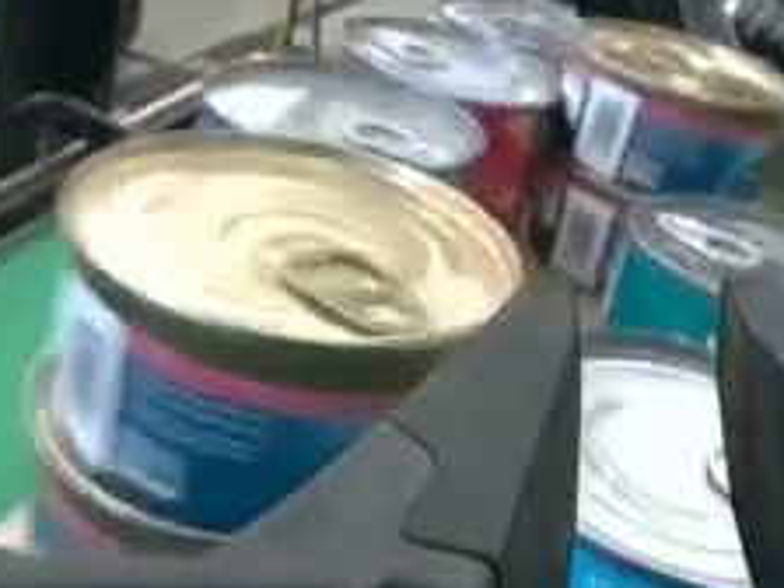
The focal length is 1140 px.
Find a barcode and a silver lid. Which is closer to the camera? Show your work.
Barcode: pixel (614, 103), depth: about 40.8 cm
Silver lid: pixel (302, 99), depth: about 33.5 cm
Depths: 33.5 < 40.8
Closer: silver lid
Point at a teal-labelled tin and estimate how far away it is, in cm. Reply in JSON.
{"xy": [698, 243], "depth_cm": 32.4}
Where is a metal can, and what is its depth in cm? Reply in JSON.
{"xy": [295, 267], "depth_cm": 21.3}
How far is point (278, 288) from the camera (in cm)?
20.6
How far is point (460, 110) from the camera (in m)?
0.368
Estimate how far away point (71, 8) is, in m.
1.189
